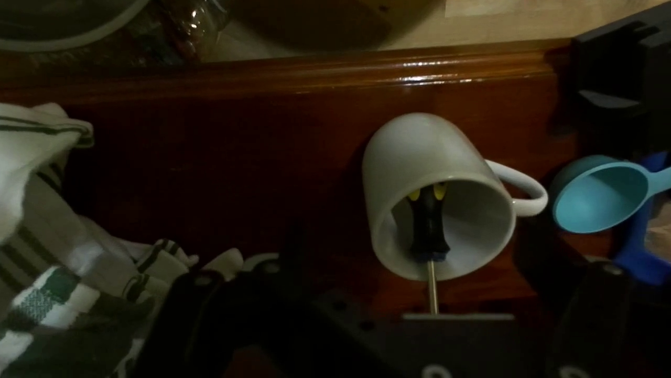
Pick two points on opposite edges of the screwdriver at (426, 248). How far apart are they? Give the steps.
True size ≈ 2.4 cm
Edges: (410, 250), (448, 247)
Apparent size = sqrt((448 - 410)^2 + (250 - 247)^2) = 38 px
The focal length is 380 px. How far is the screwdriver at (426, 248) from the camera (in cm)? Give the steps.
Distance from the camera = focal length * true size / apparent size = 380 * 2.4 / 38 = 24.0 cm
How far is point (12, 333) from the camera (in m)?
0.16
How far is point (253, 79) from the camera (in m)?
0.27
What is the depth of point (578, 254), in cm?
12.6
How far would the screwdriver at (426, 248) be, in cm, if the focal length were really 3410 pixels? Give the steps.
Distance from the camera = focal length * true size / apparent size = 3410 * 2.4 / 38 = 215.4 cm
